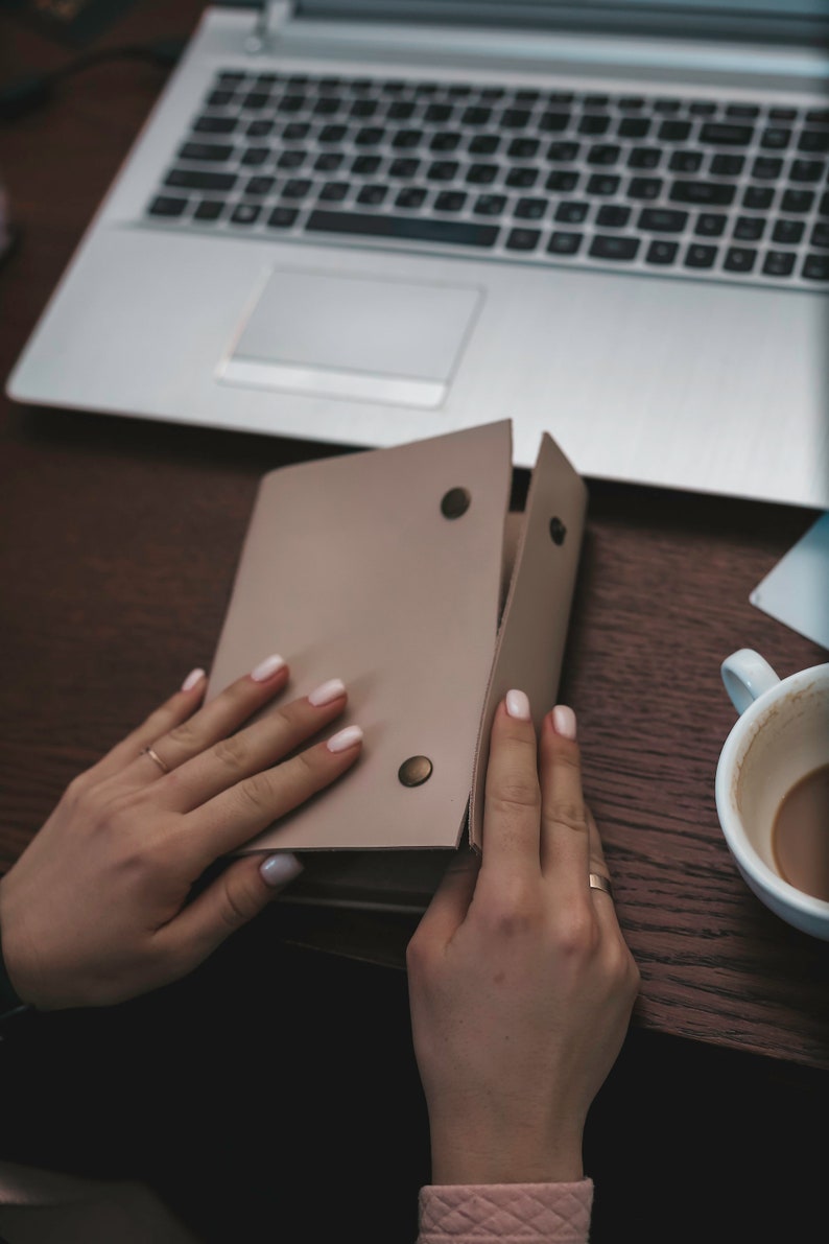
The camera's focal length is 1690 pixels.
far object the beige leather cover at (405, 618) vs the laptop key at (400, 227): laptop key
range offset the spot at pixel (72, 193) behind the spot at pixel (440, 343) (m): 0.175
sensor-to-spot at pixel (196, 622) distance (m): 0.761
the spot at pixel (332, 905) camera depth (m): 0.644
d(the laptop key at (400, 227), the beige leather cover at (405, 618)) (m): 0.264
